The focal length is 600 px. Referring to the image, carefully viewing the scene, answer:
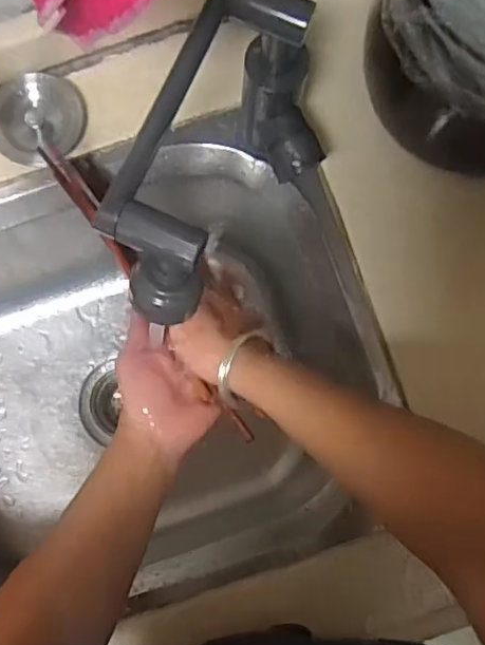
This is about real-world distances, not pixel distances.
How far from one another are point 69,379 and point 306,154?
0.389m

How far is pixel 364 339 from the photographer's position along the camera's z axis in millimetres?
544

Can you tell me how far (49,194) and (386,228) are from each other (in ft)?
1.063

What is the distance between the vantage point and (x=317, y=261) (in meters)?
0.562

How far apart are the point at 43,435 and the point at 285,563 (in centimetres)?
35.1

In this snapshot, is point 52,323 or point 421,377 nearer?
point 421,377

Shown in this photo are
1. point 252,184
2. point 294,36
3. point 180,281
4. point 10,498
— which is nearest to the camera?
point 180,281

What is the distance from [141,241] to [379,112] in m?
0.302

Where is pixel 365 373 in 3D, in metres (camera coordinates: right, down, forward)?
(0.108, 0.047, 0.543)

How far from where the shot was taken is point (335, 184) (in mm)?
585

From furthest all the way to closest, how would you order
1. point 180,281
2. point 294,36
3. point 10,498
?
point 10,498 > point 294,36 > point 180,281

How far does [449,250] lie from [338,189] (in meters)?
0.114

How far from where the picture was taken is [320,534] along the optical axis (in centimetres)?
50.7

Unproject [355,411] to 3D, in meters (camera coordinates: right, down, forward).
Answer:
(0.076, 0.061, 0.410)

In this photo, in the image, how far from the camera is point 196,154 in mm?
578

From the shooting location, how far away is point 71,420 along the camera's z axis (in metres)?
0.711

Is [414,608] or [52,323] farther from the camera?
[52,323]

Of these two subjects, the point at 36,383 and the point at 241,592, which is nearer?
the point at 241,592

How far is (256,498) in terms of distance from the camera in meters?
0.670

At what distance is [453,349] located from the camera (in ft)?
1.860

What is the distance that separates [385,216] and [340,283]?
0.083 meters

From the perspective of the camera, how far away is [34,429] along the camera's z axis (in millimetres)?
705

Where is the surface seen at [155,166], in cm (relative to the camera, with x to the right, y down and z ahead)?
(-8.1, -14.3, 57.5)
